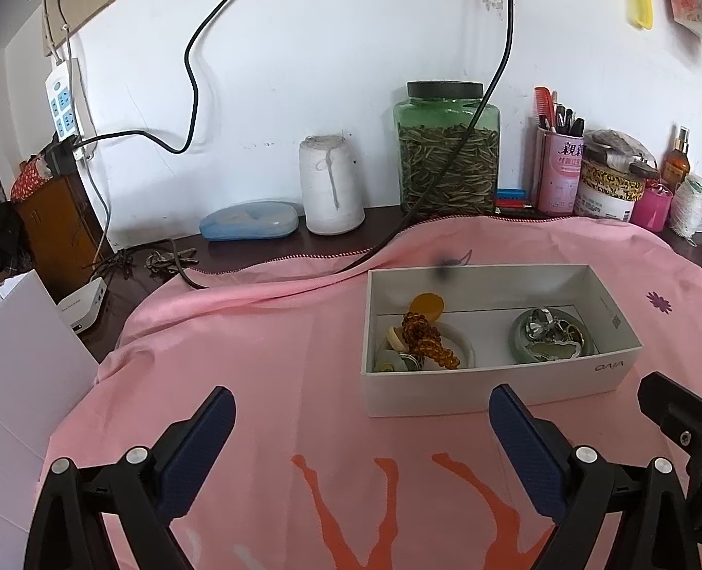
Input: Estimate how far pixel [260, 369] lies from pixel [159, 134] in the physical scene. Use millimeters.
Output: 379 mm.
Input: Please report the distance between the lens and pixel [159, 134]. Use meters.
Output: 0.362 m.
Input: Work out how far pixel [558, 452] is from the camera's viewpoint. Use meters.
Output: 0.058 m.
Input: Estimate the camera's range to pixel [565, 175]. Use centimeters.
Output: 31.6 cm.
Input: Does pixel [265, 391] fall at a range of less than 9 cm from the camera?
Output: No.
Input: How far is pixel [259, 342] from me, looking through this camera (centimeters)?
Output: 25.2 cm.
